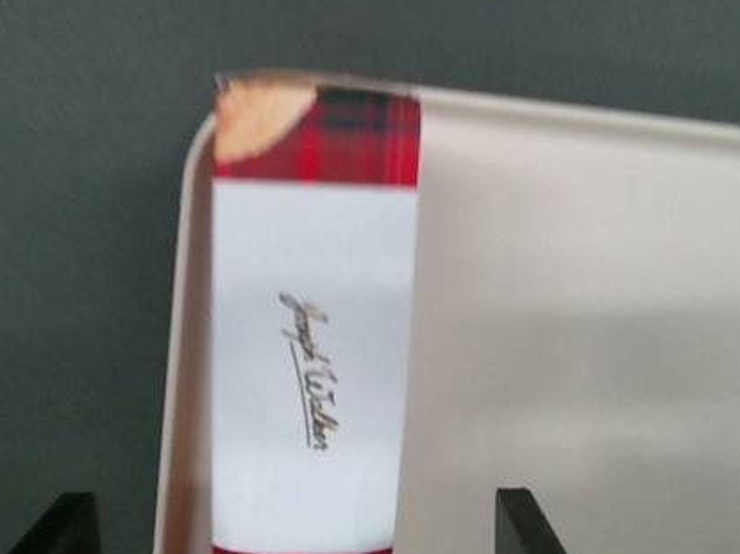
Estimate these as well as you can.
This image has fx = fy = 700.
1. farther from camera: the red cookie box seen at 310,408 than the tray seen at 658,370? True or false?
false
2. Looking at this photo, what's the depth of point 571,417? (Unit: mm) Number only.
224
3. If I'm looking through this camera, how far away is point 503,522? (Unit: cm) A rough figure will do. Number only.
14
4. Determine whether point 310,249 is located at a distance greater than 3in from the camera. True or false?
true
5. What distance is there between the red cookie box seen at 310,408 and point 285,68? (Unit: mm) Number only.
107
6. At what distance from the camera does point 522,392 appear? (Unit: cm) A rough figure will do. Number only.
22
